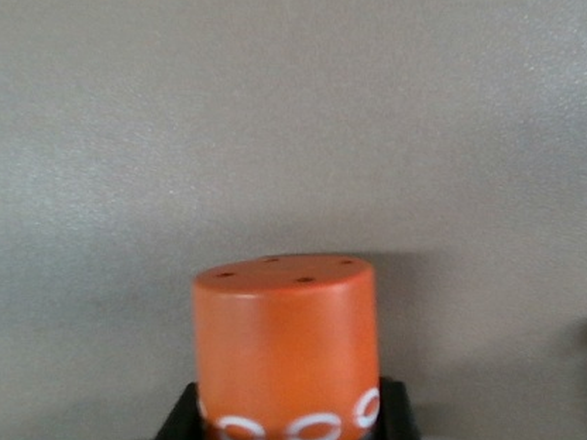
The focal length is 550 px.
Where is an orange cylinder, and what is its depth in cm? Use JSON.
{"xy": [287, 322], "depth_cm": 12.2}
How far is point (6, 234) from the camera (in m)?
0.168
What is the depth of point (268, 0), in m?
0.153
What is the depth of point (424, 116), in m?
0.150
